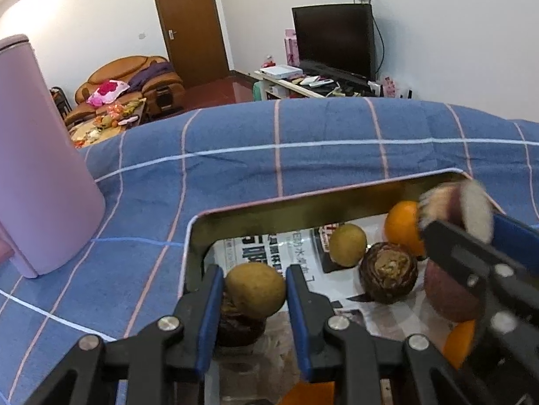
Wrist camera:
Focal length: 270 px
Query: Towing the yellow-green fruit at (255, 285) and the tall pink plastic kettle away from the lens together, is the yellow-green fruit at (255, 285) the trailing one?
Result: Yes.
Query: If you cut the photo vertically between the yellow-green fruit at (255, 285) and the tall pink plastic kettle, would the tall pink plastic kettle be on the right-hand piece?
Result: No.
Query: Adding atmospheric haze in post, where far objects fade toward gray, which of the yellow-green fruit at (255, 285) or the tall pink plastic kettle would fade more toward gray?
Result: The tall pink plastic kettle.
Query: Suppose wrapping paper unrolled sideways across the frame reached the tall pink plastic kettle first and the yellow-green fruit at (255, 285) second. Which edge, right or left, did it start at?
Result: Left.
Query: Reading the photo as a north-up map, which of the tall pink plastic kettle or the yellow-green fruit at (255, 285) would you reach first when walking in from its southern edge?
Result: The yellow-green fruit.
